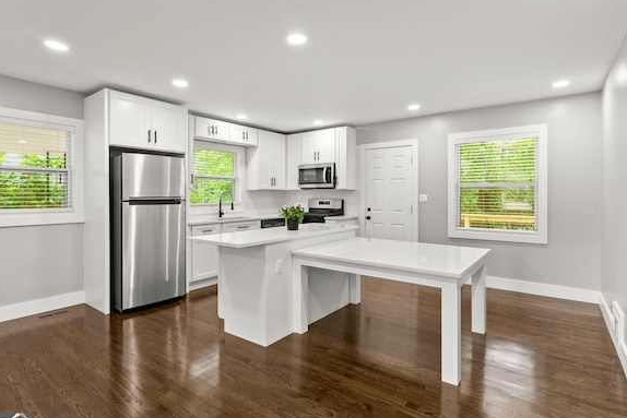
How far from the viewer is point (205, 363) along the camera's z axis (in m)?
2.55

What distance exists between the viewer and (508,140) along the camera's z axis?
14.5ft

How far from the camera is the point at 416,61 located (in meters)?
3.02

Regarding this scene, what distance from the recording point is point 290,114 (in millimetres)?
4957

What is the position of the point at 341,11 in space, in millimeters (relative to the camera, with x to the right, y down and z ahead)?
(178, -1275, 2199)

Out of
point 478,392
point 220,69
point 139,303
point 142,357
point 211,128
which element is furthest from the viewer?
point 211,128

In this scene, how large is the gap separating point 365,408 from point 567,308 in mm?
2989

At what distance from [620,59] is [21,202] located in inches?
220

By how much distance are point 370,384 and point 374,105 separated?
3.37 meters

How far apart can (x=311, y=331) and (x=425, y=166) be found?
307 cm

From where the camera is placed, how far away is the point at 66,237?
3.84 metres

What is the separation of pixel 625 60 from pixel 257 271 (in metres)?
3.19

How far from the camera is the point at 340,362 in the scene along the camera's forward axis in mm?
2569

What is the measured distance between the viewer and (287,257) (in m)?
3.06

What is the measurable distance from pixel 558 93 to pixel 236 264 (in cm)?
404

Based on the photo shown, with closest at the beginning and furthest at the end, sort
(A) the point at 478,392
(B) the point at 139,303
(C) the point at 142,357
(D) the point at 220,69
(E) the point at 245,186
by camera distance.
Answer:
(A) the point at 478,392 < (C) the point at 142,357 < (D) the point at 220,69 < (B) the point at 139,303 < (E) the point at 245,186

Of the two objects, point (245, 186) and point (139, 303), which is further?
point (245, 186)

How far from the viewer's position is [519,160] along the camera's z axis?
4.36 m

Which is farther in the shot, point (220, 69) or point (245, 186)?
point (245, 186)

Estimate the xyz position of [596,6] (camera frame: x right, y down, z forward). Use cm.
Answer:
(177, -127, 214)

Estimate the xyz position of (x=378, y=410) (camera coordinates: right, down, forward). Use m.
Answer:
(0.37, 1.16, 2.01)

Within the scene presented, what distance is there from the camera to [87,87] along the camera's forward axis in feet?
12.1
